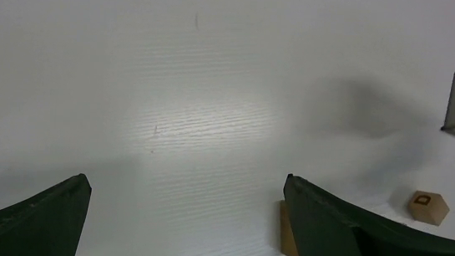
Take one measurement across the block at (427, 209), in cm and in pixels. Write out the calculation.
Real size: about 3.8 cm
Edge pixels: (424, 221), (432, 193)
Size in the image = sqrt((432 - 424)^2 + (221 - 193)^2) = 29 px
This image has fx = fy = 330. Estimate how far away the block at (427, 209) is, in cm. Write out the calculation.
Depth = focal length * real size / size in the image = 330 * 3.8 / 29 = 43.2 cm
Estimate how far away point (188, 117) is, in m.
0.317
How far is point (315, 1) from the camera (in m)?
0.369
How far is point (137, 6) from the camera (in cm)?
29.7
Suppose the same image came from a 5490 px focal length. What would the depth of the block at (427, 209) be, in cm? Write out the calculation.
Depth = focal length * real size / size in the image = 5490 * 3.8 / 29 = 719.4 cm
